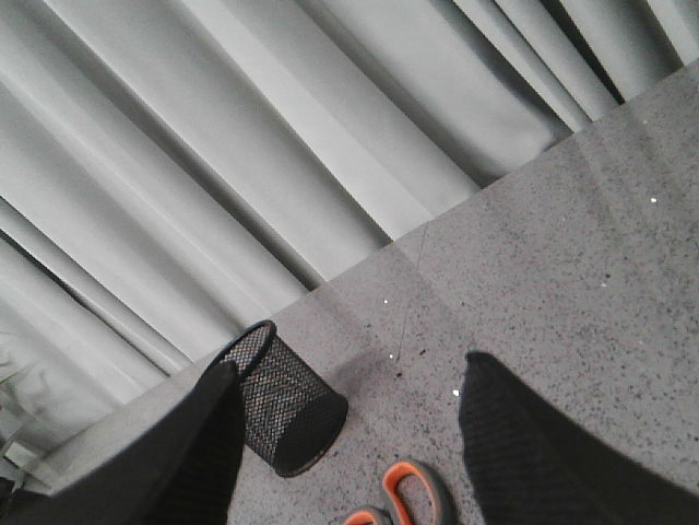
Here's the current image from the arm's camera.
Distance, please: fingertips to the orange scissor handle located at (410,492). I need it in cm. I estimate 24.2 centimetres.
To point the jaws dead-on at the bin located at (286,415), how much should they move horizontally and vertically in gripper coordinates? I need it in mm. Aligning the claw with the bin located at (286,415) in the gripper's own frame takes 48 millimetres to the left and 188 millimetres down.
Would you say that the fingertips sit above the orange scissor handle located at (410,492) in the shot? Yes.
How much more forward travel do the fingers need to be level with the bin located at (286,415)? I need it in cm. 23.8 centimetres from the fingertips.
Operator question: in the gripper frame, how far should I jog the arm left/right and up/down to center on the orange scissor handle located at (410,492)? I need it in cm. Move the gripper 3.6 centimetres to the right and 18.2 centimetres down.
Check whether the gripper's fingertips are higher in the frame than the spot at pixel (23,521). Yes.
